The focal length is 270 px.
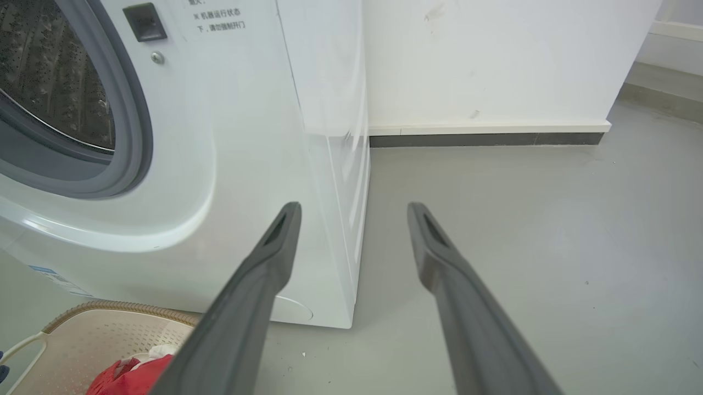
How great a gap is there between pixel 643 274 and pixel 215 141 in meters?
0.75

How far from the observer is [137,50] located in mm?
187

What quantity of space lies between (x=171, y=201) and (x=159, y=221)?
0.168ft

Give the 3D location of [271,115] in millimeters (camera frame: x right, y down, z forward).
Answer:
(-54, -54, 188)

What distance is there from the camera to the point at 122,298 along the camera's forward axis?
1.616ft

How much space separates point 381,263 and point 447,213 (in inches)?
8.38

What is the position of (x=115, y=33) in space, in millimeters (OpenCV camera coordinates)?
(-165, -113, 183)

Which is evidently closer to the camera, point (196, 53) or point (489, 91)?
point (196, 53)

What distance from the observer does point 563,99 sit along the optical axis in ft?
2.29

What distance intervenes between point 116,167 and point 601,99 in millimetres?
1020

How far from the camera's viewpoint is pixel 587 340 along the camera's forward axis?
1.379 ft

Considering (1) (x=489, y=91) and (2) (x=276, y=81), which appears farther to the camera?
(1) (x=489, y=91)

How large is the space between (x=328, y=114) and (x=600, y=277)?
0.60 metres

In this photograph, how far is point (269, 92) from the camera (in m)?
0.18

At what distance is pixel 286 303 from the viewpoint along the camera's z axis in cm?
40.2

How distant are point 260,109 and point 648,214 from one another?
85.8 cm

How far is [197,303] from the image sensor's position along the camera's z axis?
44.9 cm

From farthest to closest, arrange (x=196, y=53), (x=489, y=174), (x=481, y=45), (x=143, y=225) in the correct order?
(x=489, y=174), (x=481, y=45), (x=143, y=225), (x=196, y=53)

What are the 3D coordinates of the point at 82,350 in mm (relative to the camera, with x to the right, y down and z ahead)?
(-420, 249, 398)

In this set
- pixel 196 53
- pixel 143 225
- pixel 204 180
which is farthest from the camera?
pixel 143 225

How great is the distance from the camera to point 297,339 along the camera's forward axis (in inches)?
18.47

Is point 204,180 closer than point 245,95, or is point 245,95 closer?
point 245,95

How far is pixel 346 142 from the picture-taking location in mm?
370
